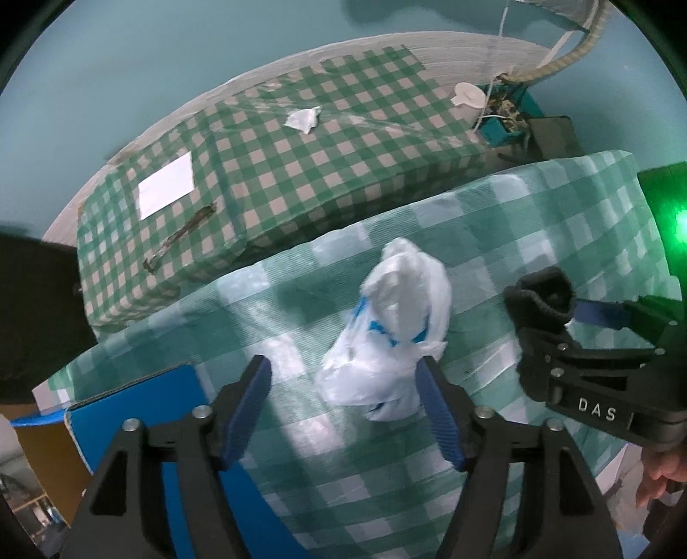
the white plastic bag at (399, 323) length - 8.9 cm.
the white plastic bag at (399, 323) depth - 11.2 cm.
